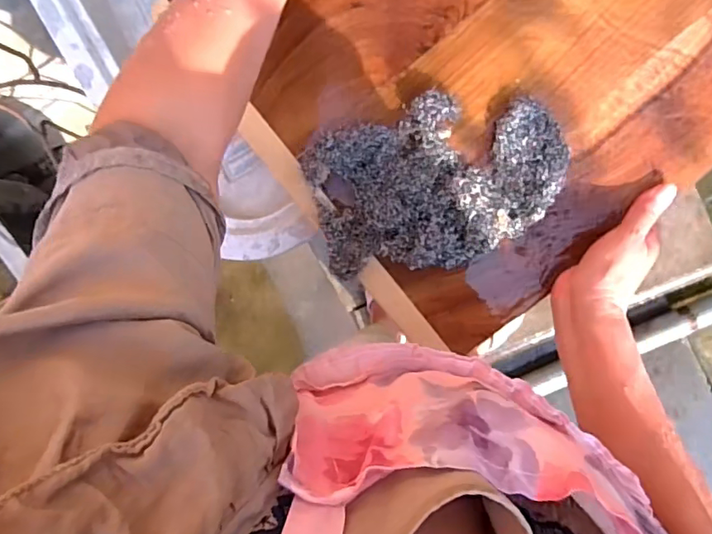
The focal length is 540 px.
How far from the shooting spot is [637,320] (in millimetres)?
1252

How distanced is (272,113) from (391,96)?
0.10 meters

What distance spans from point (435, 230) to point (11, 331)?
12.23 inches

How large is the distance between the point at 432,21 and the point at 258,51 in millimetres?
162

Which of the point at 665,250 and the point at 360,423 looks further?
the point at 665,250

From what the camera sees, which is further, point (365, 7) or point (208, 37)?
point (365, 7)

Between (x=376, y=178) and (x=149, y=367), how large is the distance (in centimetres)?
28.6

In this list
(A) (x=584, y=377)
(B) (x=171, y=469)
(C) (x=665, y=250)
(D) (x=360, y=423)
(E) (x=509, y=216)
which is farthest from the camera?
(C) (x=665, y=250)

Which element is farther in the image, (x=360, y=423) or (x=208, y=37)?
(x=208, y=37)

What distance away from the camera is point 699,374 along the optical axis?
125.2cm

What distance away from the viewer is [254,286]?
141.6 centimetres

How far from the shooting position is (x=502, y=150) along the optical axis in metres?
0.44

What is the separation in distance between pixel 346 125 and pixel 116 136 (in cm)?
21.4

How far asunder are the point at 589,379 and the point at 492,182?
171 mm

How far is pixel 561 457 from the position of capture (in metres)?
0.23

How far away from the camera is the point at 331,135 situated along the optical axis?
1.446 feet

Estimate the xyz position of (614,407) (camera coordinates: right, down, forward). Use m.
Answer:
(0.186, 0.101, 0.383)

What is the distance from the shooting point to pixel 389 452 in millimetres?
223

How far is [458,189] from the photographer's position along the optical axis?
0.42m

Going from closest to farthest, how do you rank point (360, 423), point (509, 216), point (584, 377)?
1. point (360, 423)
2. point (584, 377)
3. point (509, 216)

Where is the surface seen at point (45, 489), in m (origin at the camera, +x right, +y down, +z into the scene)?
(-0.082, 0.059, 0.146)

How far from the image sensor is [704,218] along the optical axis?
1131 millimetres

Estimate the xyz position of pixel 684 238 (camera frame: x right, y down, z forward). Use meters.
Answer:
(0.705, -0.061, 1.139)
